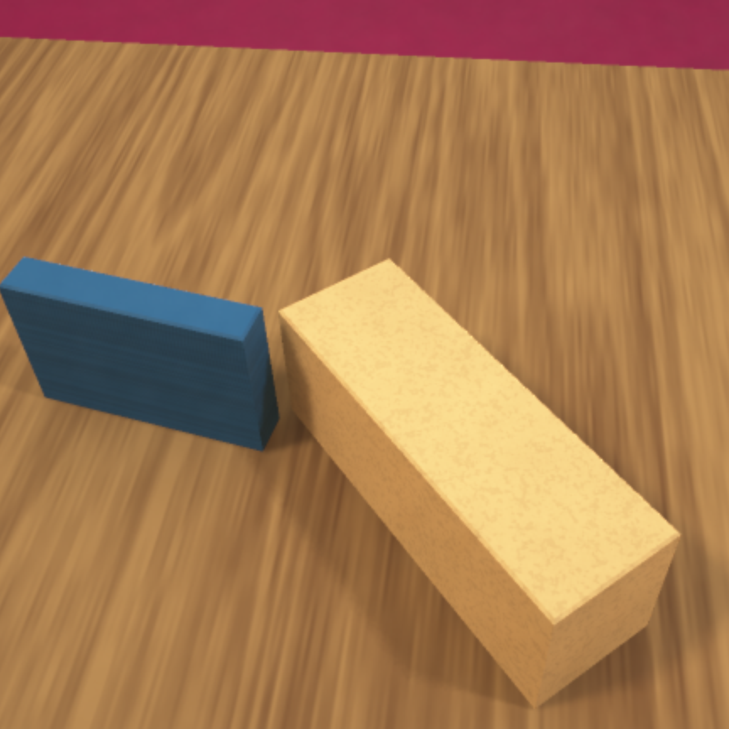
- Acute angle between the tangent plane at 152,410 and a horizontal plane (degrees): 90
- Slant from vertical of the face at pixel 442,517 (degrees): 0
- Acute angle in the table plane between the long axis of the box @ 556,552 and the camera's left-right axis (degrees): 56
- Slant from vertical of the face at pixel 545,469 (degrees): 90
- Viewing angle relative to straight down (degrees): 42
